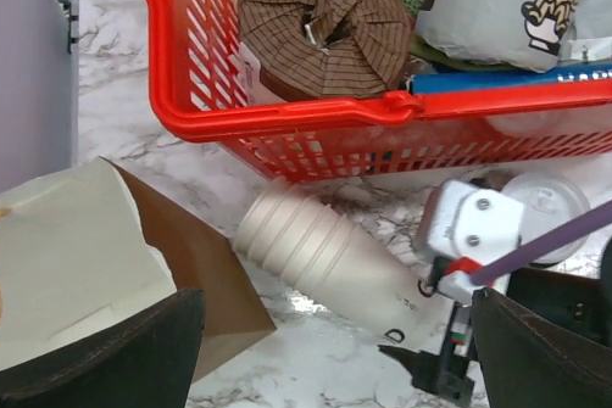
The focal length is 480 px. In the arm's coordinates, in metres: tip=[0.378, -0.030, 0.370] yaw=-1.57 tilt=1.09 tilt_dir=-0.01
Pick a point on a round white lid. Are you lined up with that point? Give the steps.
Round white lid: at (550, 199)
Going straight down, the gripper lands at: (341, 328)
Gap right in the picture ≈ 0.212 m
Gap up in the picture ≈ 0.128 m
Picture right, in the arm's axes = (cos(yaw), sin(yaw)) = (cos(-1.57), sin(-1.57)) = (0.001, -1.000)
Picture up, in the arm's axes = (-sin(yaw), cos(yaw)) = (1.000, 0.001)
Move = gap right * picture right + gap up * picture up = 0.212 * (0.001, -1.000) + 0.128 * (1.000, 0.001) = (0.128, -0.212) m
New position = tip + move = (0.378, -0.030) + (0.128, -0.212) = (0.506, -0.242) m
Length of the move = sqrt(0.128^2 + (-0.212)^2) = 0.248 m
Lined up (within 0.02 m)? 0.248 >= 0.02, so no
